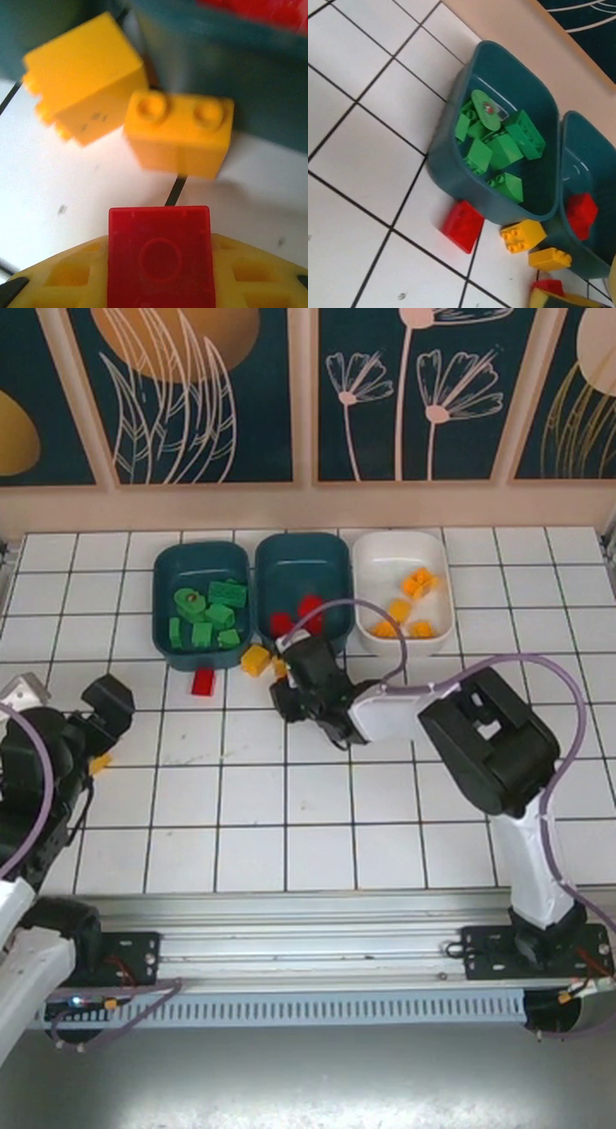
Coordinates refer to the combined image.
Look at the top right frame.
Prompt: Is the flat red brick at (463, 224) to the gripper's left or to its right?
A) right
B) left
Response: A

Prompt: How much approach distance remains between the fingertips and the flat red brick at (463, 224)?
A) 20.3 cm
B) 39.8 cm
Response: A

